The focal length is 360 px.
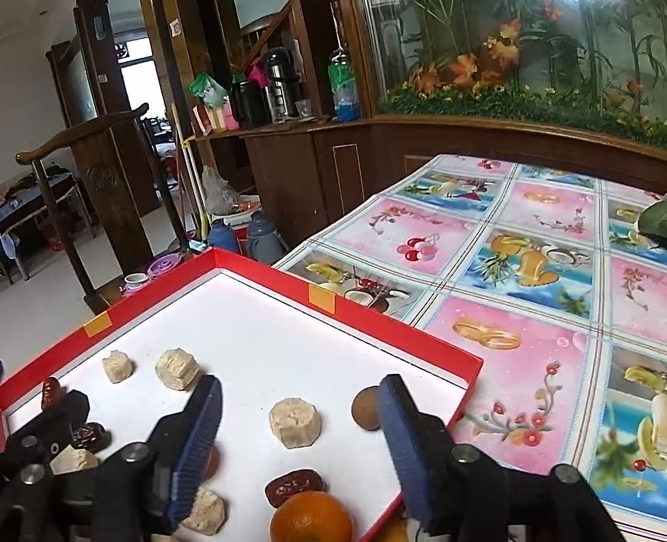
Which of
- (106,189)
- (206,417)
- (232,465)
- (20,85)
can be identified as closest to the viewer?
(206,417)

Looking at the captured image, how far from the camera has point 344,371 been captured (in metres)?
0.23

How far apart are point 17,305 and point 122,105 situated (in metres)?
2.13

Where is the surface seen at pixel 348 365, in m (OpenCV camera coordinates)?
(0.010, 0.062, 0.233)

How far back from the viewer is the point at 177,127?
6.350ft

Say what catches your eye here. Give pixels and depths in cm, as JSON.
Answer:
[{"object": "date", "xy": [294, 488], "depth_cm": 14.6}, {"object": "orange", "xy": [311, 523], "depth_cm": 12.1}, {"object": "beige chunk", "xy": [295, 423], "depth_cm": 17.8}, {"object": "fruit-print cloth", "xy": [568, 317], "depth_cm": 24.6}, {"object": "red-rimmed white tray", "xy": [420, 343], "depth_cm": 21.7}]

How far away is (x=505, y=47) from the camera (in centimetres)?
96.9

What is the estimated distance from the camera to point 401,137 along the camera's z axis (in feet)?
4.43

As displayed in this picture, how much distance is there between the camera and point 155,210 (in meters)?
3.38

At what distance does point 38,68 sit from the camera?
2.98 meters

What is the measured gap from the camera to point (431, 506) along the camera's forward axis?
0.06 m

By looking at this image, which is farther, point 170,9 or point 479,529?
point 170,9

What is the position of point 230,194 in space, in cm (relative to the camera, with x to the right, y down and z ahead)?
(-55.3, -42.0, 188.3)

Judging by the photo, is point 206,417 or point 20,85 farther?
point 20,85

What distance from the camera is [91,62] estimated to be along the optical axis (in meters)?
2.51

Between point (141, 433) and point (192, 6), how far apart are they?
2.23 m

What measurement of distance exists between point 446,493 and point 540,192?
49.4 cm

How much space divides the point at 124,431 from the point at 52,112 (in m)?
5.22
